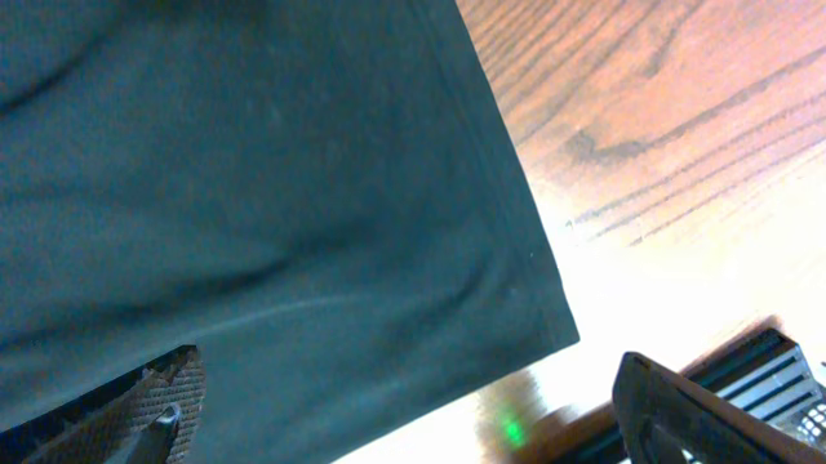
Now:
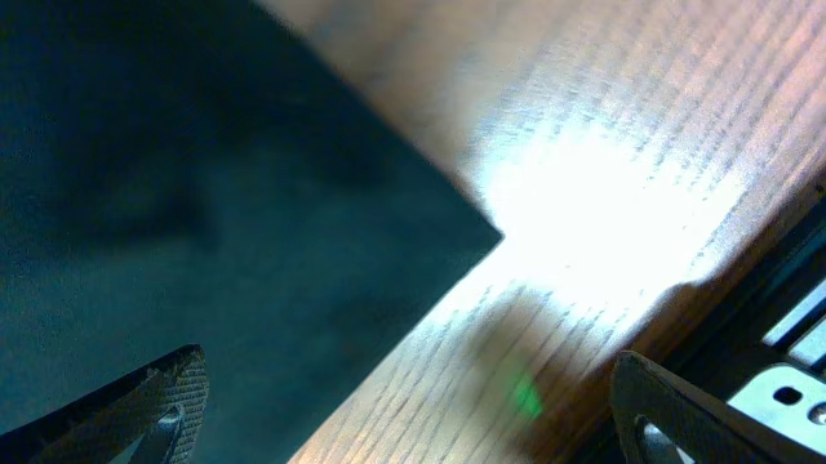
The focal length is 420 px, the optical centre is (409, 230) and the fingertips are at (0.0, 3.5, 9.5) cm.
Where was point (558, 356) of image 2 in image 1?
[541, 414]
